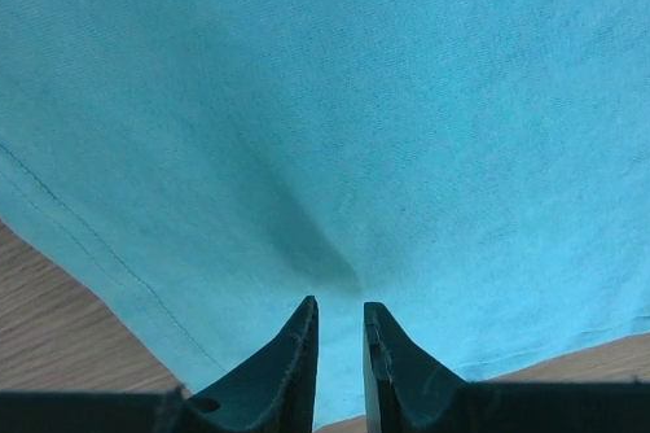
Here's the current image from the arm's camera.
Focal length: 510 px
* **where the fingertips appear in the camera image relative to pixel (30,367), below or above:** above
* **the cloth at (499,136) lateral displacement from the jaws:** right by 3.9 cm
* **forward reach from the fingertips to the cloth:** 1.9 cm
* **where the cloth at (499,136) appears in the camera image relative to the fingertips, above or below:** above
